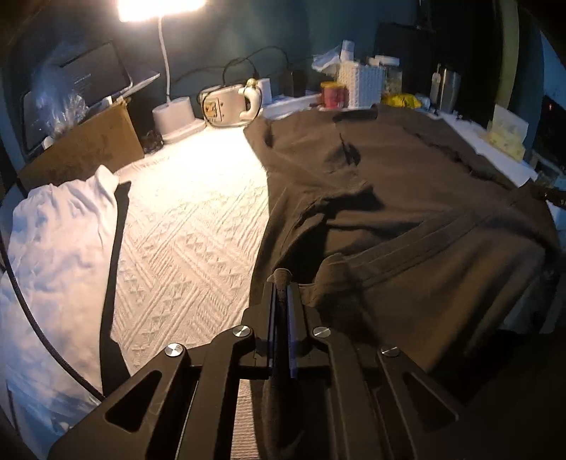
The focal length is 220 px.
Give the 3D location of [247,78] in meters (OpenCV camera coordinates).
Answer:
(-0.078, -0.344, 0.393)

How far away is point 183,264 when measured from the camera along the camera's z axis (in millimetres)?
181

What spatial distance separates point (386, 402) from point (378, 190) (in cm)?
22.6

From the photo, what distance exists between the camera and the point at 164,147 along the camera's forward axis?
35.5 centimetres

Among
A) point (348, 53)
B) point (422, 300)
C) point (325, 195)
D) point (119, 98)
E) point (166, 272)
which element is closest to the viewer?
point (422, 300)

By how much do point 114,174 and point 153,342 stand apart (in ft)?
1.075

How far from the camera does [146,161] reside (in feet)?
1.047

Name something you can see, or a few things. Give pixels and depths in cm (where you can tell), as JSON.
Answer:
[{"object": "white garment", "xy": [53, 247]}, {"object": "lamp", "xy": [159, 7]}, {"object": "white textured tablecloth", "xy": [191, 226], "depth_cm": 21.1}, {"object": "dark brown T-shirt", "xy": [406, 197], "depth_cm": 21.8}, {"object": "black cable", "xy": [35, 328]}]

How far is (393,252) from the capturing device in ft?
0.548

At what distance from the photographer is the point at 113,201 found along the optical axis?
0.732ft

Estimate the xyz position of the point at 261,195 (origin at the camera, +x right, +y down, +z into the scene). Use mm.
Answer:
(-22, -41, 236)

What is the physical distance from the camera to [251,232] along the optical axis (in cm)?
20.3

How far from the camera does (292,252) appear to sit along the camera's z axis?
169mm

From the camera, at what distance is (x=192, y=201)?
9.41 inches

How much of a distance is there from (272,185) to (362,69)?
379 mm

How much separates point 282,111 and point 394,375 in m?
0.477

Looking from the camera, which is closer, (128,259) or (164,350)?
(164,350)

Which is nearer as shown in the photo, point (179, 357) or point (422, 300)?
point (179, 357)
